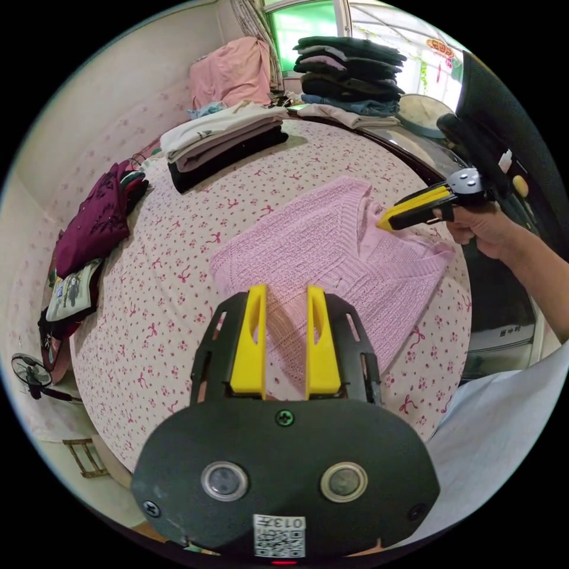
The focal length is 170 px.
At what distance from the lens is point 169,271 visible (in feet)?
0.98

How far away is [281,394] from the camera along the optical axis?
193 millimetres

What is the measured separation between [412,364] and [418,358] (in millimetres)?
15

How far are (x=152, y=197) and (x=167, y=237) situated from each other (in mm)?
294

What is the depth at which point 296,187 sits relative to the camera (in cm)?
33.8

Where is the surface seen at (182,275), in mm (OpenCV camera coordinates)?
(-203, -25, 290)

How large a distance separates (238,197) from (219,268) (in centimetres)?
22.3

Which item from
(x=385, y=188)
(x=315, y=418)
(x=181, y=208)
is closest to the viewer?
(x=315, y=418)

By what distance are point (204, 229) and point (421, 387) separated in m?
0.51

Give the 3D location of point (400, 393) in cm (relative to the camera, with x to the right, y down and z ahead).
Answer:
(17.1, 15.7, 18.6)

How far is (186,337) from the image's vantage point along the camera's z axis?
0.24 metres

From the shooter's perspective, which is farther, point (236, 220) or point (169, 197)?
point (169, 197)

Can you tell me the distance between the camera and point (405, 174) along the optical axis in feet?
1.10

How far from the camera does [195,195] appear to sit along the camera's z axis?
37.9 centimetres

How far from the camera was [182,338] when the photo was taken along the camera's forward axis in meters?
0.24

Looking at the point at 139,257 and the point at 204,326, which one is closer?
the point at 204,326

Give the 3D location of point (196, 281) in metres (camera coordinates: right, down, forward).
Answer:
(-0.165, -0.013, 0.280)

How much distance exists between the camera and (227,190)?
0.36 m

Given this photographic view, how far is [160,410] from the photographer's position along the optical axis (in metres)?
0.20

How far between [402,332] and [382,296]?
5.7 centimetres

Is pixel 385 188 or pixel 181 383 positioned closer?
pixel 181 383

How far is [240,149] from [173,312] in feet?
1.57

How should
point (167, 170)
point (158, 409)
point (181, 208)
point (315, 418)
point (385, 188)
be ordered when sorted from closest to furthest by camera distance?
1. point (315, 418)
2. point (158, 409)
3. point (385, 188)
4. point (181, 208)
5. point (167, 170)
